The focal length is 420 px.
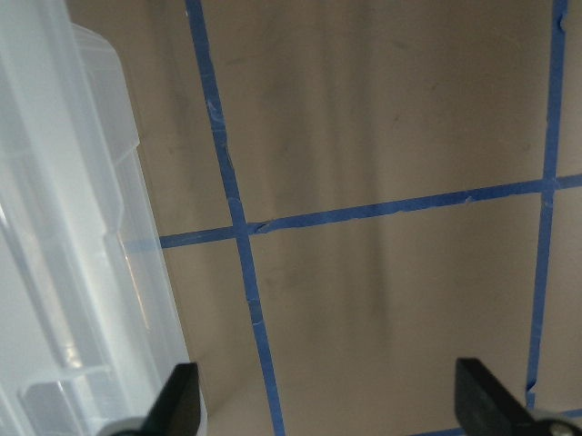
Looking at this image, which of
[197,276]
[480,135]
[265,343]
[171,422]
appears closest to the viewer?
[171,422]

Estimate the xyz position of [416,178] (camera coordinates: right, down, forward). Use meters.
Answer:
(0.092, -0.030, 0.315)

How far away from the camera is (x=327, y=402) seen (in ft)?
1.263

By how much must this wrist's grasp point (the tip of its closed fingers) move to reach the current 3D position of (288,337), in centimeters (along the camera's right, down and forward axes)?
(-1.5, 4.4, 19.8)

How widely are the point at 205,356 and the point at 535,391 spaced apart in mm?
306

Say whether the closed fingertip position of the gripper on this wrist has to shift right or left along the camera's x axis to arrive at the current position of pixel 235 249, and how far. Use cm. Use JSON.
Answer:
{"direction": "left", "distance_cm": 5.6}

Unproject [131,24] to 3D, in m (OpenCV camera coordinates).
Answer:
(-0.103, -0.124, 0.269)

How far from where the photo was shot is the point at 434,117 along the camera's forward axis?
30.0 cm

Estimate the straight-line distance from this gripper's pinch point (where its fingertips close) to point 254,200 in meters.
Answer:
0.175

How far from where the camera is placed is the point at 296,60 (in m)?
0.282

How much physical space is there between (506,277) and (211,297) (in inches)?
9.55

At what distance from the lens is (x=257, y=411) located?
38.4 cm

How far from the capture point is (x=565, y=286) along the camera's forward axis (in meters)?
0.354

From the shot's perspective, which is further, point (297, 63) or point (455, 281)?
point (455, 281)

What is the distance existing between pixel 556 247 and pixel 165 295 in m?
0.316

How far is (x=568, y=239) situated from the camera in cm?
33.9

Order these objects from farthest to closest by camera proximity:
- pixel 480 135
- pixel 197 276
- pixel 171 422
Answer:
pixel 197 276
pixel 480 135
pixel 171 422

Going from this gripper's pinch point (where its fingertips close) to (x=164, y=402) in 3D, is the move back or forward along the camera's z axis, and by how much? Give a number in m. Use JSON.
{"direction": "back", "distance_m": 0.042}

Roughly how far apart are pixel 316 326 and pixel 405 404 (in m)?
0.122

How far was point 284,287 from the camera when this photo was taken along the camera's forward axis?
0.341 meters

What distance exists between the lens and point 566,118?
305mm

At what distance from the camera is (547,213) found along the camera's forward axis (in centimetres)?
33.0

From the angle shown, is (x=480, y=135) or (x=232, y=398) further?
(x=232, y=398)

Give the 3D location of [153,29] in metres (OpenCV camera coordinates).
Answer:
(-0.090, -0.121, 0.271)

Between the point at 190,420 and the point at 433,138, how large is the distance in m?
0.249

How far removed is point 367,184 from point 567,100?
0.153 metres

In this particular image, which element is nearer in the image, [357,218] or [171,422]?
[171,422]
